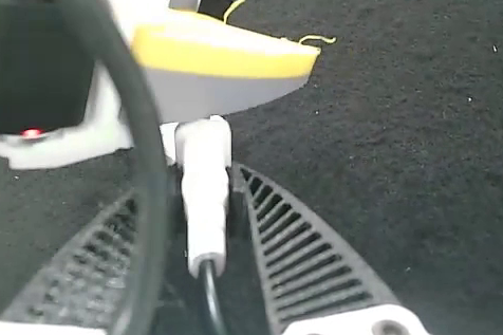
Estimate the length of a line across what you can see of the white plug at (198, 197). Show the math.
True span ≈ 1.1 cm
Edge pixels: (182, 198), (228, 196)
Span in the image = √((228 − 182)² + (198 − 196)²) = 46 px
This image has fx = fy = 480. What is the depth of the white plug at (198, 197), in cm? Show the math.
Distance = focal length × true span ÷ span in the image = 480 × 1.1 ÷ 46 = 11.5 cm
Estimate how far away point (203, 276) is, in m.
0.110
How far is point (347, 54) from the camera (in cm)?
26.4
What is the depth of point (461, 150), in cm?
21.8
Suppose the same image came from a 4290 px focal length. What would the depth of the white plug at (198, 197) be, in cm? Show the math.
Distance = focal length × true span ÷ span in the image = 4290 × 1.1 ÷ 46 = 102.6 cm
